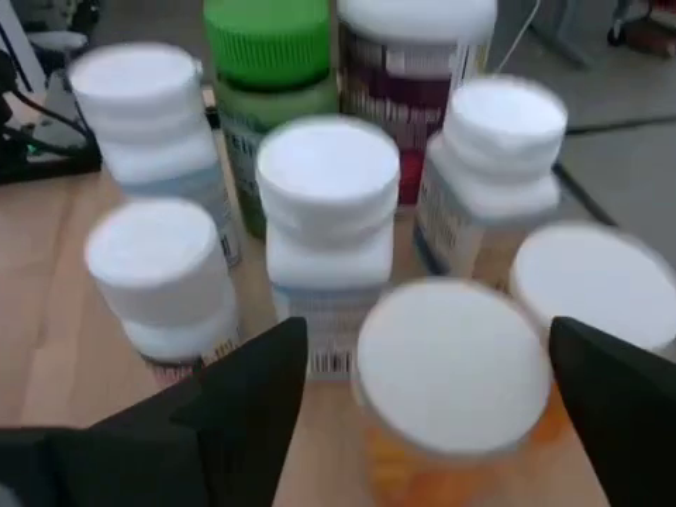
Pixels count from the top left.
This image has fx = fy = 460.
[request] Farther one, pixel (x=441, y=249) or pixel (x=59, y=110)?
Options: pixel (x=59, y=110) | pixel (x=441, y=249)
[reply] pixel (x=59, y=110)
[request] How far into the scene is pixel (x=610, y=38), counting from the camera?
Options: 2.64m | 1.60m | 0.97m | 0.59m
[reply] 2.64m
[request] How far does the camera sit from pixel (x=455, y=238)?
Options: 0.16m | 0.09m
[reply] 0.16m
[request] how far apart pixel (x=203, y=254) and pixel (x=610, y=38)
Options: 1.64m | 3.32m
[reply] 3.32m
[request] Pixel (x=59, y=110) is how far from pixel (x=441, y=249)?
Options: 0.30m | 0.85m | 0.18m | 0.51m
[reply] 0.51m
[request] Compute the depth of pixel (x=668, y=313) in camera coordinates.
Options: 0.10m | 0.06m | 0.19m
[reply] 0.10m
[request] Find the real distance, not the image one, between pixel (x=668, y=313) and pixel (x=583, y=306).
Options: 0.04m | 0.02m
[reply] 0.02m
